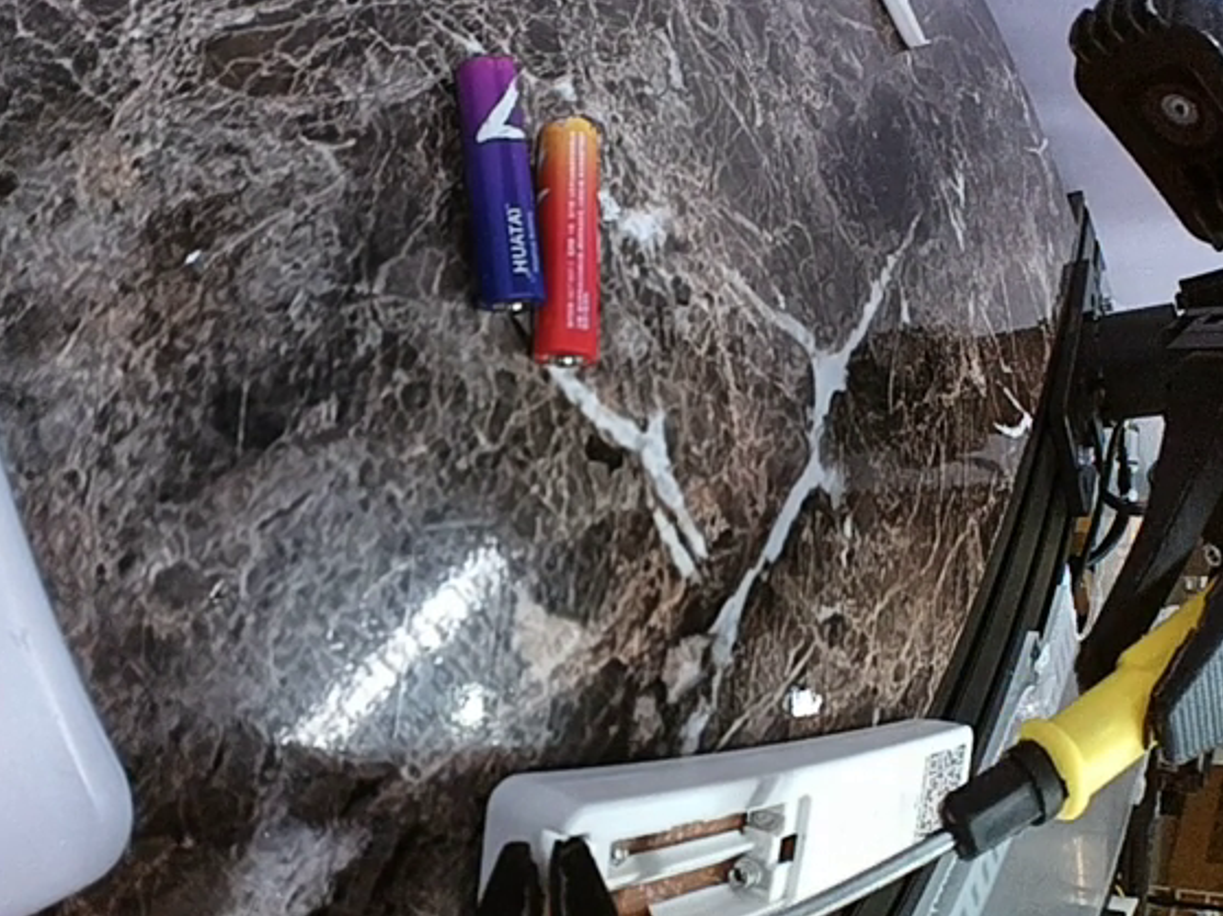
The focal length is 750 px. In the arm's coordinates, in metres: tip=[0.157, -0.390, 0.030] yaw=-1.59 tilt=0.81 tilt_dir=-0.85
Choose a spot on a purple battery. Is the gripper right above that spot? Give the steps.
Purple battery: pixel (487, 86)
Spot straight below the gripper: (471, 831)
Offset right in the picture ≈ -0.002 m
Offset up in the picture ≈ 0.117 m
Picture right, in the arm's axes = (cos(yaw), sin(yaw)) = (cos(-1.59), sin(-1.59)) = (-0.019, -1.000)
Picture up, in the arm's axes = (-sin(yaw), cos(yaw)) = (1.000, -0.019)
Move = offset right · picture right + offset up · picture up = -0.002 · (-0.019, -1.000) + 0.117 · (1.000, -0.019) = (0.117, 0.000) m
New position = tip + move = (0.157, -0.390) + (0.117, 0.000) = (0.274, -0.390) m
Distance to move = √(0.117² + 0.000²) = 0.117 m
Lined up (within 0.02 m)? 0.117 ≥ 0.02, so no
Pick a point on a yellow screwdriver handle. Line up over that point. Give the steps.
Yellow screwdriver handle: pixel (1096, 741)
Spot straight below the gripper: (471, 831)
Offset right in the picture ≈ 0.069 m
Offset up in the picture ≈ 0.009 m
Picture right, in the arm's axes = (cos(yaw), sin(yaw)) = (cos(-1.59), sin(-1.59)) = (-0.019, -1.000)
Picture up, in the arm's axes = (-sin(yaw), cos(yaw)) = (1.000, -0.019)
Move = offset right · picture right + offset up · picture up = 0.069 · (-0.019, -1.000) + 0.009 · (1.000, -0.019) = (0.008, -0.069) m
New position = tip + move = (0.157, -0.390) + (0.008, -0.069) = (0.165, -0.459) m
Distance to move = √(0.008² + (-0.069)²) = 0.069 m
Already lined up (within 0.02 m)? 0.069 ≥ 0.02, so no
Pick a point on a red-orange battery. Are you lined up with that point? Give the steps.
Red-orange battery: pixel (570, 150)
Spot straight below the gripper: (471, 831)
Offset right in the picture ≈ 0.014 m
Offset up in the picture ≈ 0.109 m
Picture right, in the arm's axes = (cos(yaw), sin(yaw)) = (cos(-1.59), sin(-1.59)) = (-0.019, -1.000)
Picture up, in the arm's axes = (-sin(yaw), cos(yaw)) = (1.000, -0.019)
Move = offset right · picture right + offset up · picture up = 0.014 · (-0.019, -1.000) + 0.109 · (1.000, -0.019) = (0.109, -0.016) m
New position = tip + move = (0.157, -0.390) + (0.109, -0.016) = (0.266, -0.406) m
Distance to move = √(0.109² + (-0.016)²) = 0.110 m
Lined up (within 0.02 m)? 0.110 ≥ 0.02, so no
